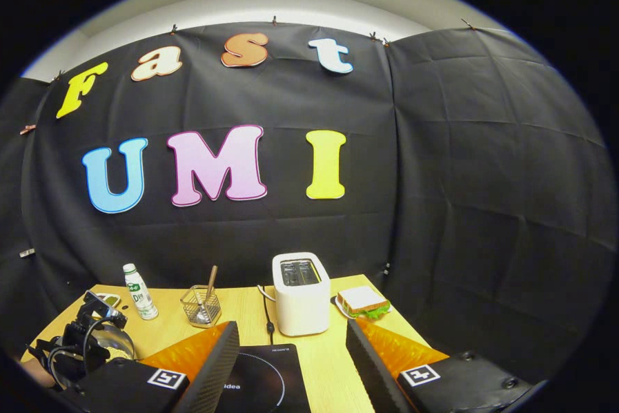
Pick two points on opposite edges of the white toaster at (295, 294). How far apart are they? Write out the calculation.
Real span ≈ 12.1 cm
Edges: (275, 296), (330, 291)
Apparent span = √((330 − 275)² + (296 − 291)²) = 55 px
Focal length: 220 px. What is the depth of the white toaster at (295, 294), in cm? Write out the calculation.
Depth = focal length × real span ÷ apparent span = 220 × 12.1 ÷ 55 = 48.4 cm
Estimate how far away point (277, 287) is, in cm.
47.8
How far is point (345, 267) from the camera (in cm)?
103.5
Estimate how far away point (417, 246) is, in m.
0.934
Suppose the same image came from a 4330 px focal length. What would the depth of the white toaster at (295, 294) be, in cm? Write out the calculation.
Depth = focal length × real span ÷ apparent span = 4330 × 12.1 ÷ 55 = 952.6 cm
